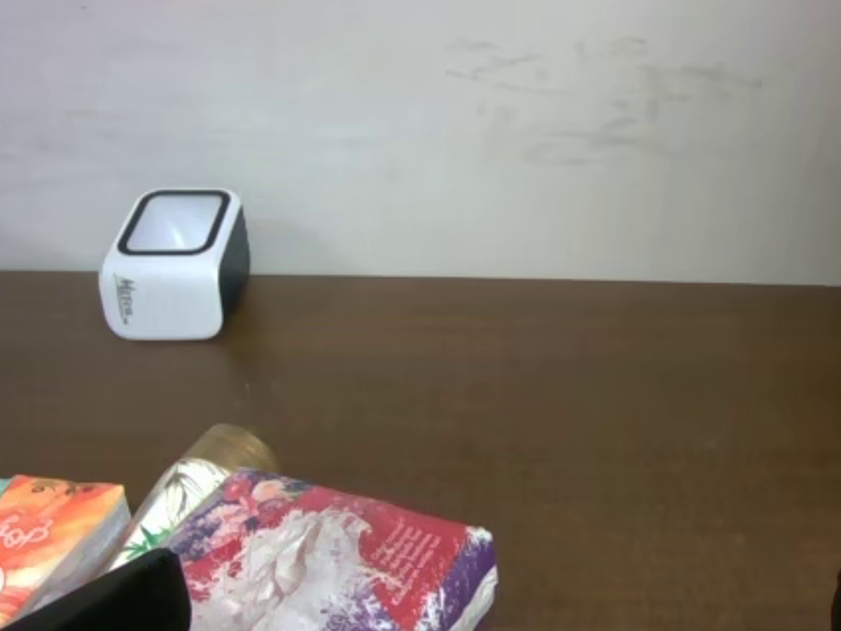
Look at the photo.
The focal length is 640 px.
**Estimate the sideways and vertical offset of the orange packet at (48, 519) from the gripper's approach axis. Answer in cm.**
Go 18.4 cm to the left and 9.7 cm down.

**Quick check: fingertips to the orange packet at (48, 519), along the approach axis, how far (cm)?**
About 13.2 cm.

